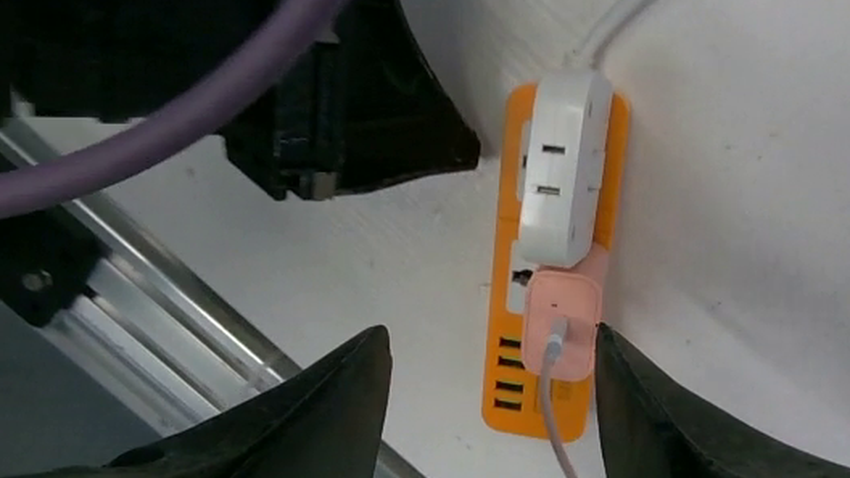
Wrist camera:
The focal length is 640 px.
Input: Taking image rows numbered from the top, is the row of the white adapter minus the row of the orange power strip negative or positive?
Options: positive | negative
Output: negative
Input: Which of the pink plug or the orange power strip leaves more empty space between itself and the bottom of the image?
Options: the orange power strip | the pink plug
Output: the pink plug
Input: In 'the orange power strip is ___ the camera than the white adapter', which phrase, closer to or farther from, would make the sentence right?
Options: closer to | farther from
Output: farther from
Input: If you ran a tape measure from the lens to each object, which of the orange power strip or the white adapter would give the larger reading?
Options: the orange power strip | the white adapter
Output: the orange power strip
